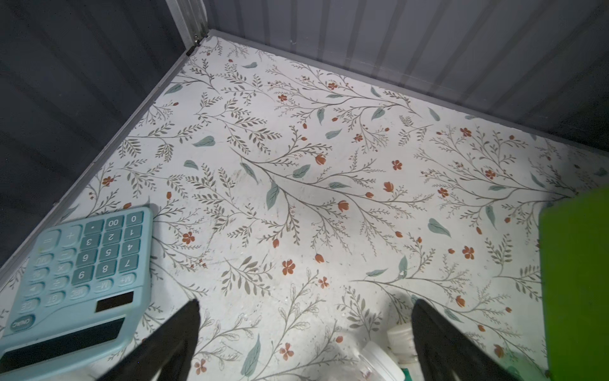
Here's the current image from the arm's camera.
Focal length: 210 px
Operator: When you look at this photo, can you tell me which of the two, point (171, 271) or point (373, 95), is positioned farther away from the camera that took it?
Robot: Of point (171, 271) and point (373, 95), the camera is farther from point (373, 95).
Operator: I'm wondering how far point (230, 70) is from point (527, 307).
Robot: The estimated distance from point (230, 70) to point (527, 307) is 21.0 in.
Operator: Can you tell how far point (527, 307) is from the camera?
Robot: The photo places point (527, 307) at a depth of 10.1 in.
Operator: So how far away from us is point (59, 221) in this picture?
Robot: Looking through the camera, point (59, 221) is about 10.1 in away.
Operator: Say whether point (57, 255) sits closer to the lens than point (538, 183) does. Answer yes or no.
Robot: yes
Operator: Give the 3D distance separating point (59, 221) and point (373, 95).
Robot: Point (59, 221) and point (373, 95) sit about 18.7 in from each other.
